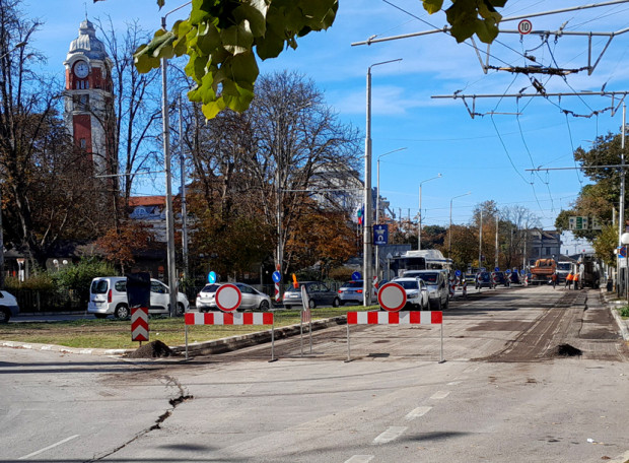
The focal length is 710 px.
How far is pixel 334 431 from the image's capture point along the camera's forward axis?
7.64 metres

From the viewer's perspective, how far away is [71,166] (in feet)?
137

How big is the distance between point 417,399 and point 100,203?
125 ft

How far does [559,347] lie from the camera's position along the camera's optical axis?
14.9 m

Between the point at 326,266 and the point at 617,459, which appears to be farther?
the point at 326,266

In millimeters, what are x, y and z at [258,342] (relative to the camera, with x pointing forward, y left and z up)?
(18359, 1458, -2876)

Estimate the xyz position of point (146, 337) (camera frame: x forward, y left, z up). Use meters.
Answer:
(15.30, 3.62, -2.29)

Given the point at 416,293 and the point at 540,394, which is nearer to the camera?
the point at 540,394

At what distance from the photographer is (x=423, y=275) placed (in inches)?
1332

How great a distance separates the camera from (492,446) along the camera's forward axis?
6918 mm

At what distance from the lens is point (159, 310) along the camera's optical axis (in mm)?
29906

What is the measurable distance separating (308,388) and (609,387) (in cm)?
449

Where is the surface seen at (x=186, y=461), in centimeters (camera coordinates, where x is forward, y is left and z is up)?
(641, 116, -208)

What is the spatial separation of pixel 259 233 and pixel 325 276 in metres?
20.1

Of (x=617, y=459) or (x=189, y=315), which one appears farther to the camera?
(x=189, y=315)

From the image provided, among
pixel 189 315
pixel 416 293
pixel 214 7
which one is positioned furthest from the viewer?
pixel 416 293

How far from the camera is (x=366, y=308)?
2975cm

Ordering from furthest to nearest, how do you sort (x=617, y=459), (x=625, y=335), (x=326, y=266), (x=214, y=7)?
(x=326, y=266) → (x=625, y=335) → (x=617, y=459) → (x=214, y=7)

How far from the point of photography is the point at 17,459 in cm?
660

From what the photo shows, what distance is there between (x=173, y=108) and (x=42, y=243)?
1068cm

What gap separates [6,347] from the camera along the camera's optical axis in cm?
1717

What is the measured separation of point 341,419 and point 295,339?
36.0 feet

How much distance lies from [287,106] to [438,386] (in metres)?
29.4
